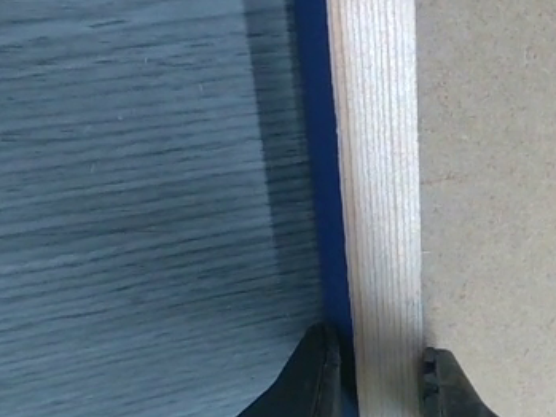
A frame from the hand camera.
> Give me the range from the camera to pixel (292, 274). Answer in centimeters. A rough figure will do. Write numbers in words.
fourteen centimetres
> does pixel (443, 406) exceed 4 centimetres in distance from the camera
yes
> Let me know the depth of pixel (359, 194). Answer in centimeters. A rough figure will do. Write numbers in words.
thirteen centimetres
